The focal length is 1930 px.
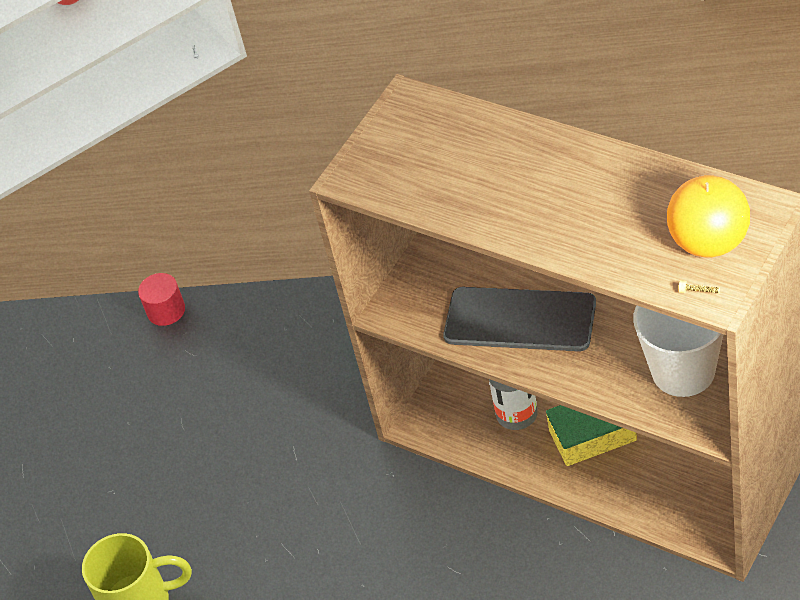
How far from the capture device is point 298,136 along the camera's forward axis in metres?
3.692

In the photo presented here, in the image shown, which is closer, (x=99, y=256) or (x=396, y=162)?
(x=396, y=162)

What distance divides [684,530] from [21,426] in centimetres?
81.9

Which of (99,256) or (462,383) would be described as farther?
(99,256)

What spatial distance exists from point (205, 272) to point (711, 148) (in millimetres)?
947

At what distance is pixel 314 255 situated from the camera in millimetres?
3493

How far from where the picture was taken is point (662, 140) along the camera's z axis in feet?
11.616

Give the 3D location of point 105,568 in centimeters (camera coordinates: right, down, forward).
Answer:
(-33.0, 30.1, 216.2)

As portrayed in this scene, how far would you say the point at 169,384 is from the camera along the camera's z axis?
2.368 metres

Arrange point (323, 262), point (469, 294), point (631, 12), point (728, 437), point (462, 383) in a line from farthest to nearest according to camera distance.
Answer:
point (631, 12) > point (323, 262) > point (462, 383) > point (469, 294) > point (728, 437)

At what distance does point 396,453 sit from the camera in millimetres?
2250

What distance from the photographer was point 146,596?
83.28 inches

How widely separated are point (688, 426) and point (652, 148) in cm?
164.8

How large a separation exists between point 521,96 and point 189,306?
4.526 feet

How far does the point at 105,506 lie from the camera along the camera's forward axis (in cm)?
226.6

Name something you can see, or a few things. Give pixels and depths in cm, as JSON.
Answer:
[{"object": "phone", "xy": [520, 318], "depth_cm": 205.4}, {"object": "sponge", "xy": [584, 434], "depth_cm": 216.7}]

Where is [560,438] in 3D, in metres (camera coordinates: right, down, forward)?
(0.180, 0.156, 2.169)

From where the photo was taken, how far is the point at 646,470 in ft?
7.127
